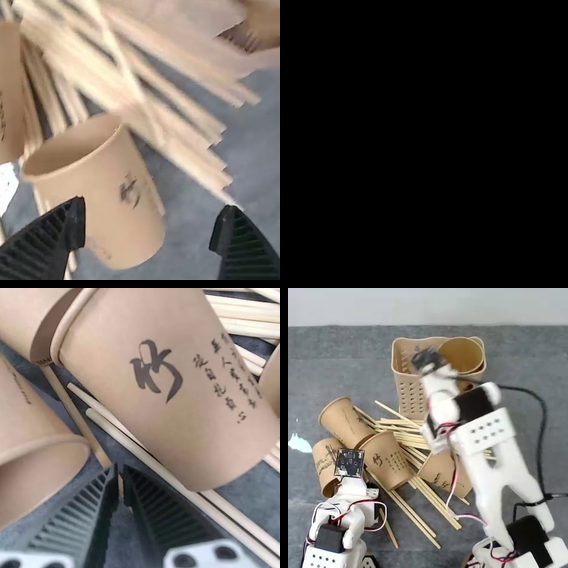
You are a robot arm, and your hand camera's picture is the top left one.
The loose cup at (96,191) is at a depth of 0.181 m.
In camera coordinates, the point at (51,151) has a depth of 0.239 m.
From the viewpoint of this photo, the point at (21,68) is 0.218 m away.
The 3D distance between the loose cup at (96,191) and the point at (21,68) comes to 0.101 m.
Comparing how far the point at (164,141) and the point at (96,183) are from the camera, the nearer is the point at (96,183).
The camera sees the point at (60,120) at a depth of 0.249 m.
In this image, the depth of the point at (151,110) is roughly 0.257 m.
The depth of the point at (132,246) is 0.206 m.
